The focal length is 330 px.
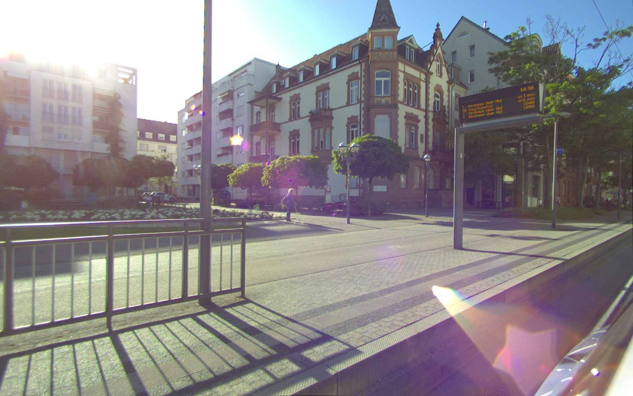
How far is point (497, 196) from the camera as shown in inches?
1422

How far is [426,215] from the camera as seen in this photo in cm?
2071

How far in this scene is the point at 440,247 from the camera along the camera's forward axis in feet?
25.9

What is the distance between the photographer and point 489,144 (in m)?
31.2

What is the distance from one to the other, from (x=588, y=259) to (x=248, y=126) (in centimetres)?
4400

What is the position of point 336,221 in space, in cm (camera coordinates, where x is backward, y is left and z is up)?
(-1597, -116, -130)

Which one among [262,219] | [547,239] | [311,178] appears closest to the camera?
[547,239]

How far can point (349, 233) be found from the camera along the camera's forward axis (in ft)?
38.6

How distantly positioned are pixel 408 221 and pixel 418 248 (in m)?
10.1

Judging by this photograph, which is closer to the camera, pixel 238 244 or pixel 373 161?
pixel 238 244

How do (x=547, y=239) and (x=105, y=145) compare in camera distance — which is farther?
(x=105, y=145)

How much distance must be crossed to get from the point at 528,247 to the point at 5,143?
51162 millimetres

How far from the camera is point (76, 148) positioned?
41907mm

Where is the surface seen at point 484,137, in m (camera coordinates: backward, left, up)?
(-31.45, -16.51, 5.24)

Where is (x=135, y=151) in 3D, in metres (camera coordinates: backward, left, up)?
(-78.45, 42.52, 9.86)

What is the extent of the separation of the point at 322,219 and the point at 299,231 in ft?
16.2

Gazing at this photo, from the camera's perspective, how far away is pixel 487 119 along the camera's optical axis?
24.3 feet

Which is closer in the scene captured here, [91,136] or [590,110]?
[590,110]

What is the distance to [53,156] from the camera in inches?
1626

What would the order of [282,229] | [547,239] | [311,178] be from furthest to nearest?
1. [311,178]
2. [282,229]
3. [547,239]

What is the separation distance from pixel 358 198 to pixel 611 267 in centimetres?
1916

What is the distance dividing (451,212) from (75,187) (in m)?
46.9

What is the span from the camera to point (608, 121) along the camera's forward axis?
2404 cm
